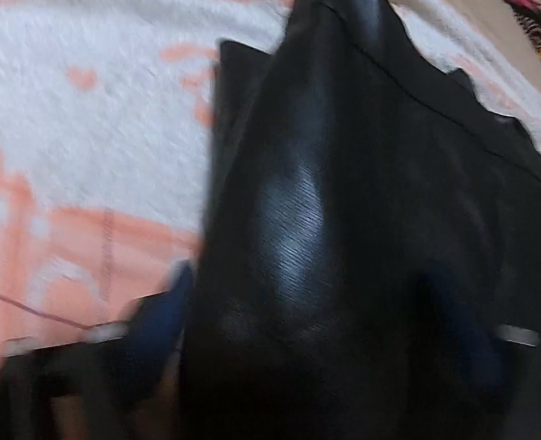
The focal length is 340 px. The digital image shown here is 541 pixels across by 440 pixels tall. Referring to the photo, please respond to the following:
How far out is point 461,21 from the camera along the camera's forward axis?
1.265ft

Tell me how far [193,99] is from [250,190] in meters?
0.072

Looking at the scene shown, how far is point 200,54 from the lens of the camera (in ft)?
0.530

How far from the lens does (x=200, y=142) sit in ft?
0.470

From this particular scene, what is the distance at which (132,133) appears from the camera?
0.132 m

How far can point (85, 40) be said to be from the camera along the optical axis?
13.4 cm

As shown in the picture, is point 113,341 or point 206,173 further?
point 206,173

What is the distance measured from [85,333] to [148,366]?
1.60 inches

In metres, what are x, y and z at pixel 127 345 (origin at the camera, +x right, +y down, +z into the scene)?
(-0.035, 0.031, 0.073)

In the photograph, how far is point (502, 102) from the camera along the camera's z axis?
327 mm

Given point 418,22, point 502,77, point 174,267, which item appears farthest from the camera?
point 502,77

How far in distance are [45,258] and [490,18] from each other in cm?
94.0

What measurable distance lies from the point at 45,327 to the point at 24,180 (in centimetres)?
5.5

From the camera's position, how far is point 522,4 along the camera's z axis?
953 mm

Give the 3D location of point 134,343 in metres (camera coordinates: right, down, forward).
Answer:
(-0.034, 0.031, 0.075)

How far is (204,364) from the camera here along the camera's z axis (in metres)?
0.089

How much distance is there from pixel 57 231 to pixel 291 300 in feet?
0.285

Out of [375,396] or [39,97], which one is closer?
[375,396]

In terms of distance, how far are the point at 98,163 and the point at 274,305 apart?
0.087m

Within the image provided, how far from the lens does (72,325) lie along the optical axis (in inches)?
3.88

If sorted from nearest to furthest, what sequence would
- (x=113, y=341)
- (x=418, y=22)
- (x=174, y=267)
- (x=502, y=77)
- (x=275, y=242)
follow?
(x=113, y=341), (x=275, y=242), (x=174, y=267), (x=418, y=22), (x=502, y=77)

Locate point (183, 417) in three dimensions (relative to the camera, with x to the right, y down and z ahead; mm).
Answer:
(-28, 61, 89)

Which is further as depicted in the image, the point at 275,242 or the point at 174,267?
the point at 174,267
